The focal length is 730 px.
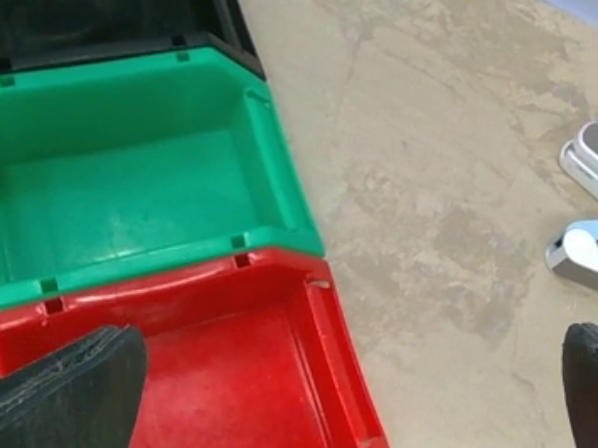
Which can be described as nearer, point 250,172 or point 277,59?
point 250,172

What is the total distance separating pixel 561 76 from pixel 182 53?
306mm

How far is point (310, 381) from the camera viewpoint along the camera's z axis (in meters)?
0.424

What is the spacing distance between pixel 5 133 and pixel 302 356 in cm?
20.6

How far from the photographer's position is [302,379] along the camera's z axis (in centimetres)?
42.6

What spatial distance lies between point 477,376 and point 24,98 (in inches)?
11.96

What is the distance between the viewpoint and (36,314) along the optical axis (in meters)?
0.341

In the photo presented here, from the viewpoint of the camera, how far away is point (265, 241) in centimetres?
37.3

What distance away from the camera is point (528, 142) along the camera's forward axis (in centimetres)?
52.1

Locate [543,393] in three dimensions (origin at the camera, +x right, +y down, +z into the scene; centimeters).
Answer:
(15.7, 10.8, 44.8)

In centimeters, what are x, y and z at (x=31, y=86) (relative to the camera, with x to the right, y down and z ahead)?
(-13.4, -7.0, 38.6)

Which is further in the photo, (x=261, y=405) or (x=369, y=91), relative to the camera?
(x=369, y=91)

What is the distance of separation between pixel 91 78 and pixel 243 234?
11.6 centimetres

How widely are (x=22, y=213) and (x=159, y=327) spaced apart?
10.8 cm

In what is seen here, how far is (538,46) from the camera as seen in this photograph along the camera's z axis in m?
0.559

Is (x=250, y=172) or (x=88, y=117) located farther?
(x=250, y=172)

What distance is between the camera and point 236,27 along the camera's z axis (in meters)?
0.468

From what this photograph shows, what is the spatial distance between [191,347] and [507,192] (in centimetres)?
24.1

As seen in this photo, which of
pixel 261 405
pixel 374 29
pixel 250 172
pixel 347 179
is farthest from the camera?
pixel 374 29

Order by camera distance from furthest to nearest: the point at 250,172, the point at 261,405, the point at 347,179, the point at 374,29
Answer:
the point at 374,29, the point at 347,179, the point at 250,172, the point at 261,405

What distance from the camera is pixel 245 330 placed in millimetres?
432

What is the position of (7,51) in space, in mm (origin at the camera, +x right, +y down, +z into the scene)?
(-180, -108, 477)

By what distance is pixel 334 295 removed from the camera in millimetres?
410
